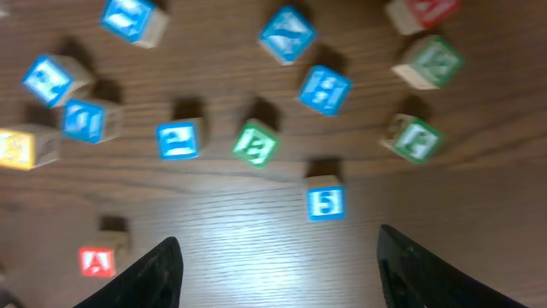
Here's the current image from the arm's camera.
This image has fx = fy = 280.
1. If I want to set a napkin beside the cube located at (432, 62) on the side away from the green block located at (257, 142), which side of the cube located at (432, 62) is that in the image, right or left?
Right.
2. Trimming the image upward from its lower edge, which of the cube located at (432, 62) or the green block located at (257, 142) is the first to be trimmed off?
The green block.
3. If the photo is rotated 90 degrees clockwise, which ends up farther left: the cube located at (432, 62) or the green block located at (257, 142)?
The green block.
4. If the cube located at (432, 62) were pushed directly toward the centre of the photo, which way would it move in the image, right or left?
Left.
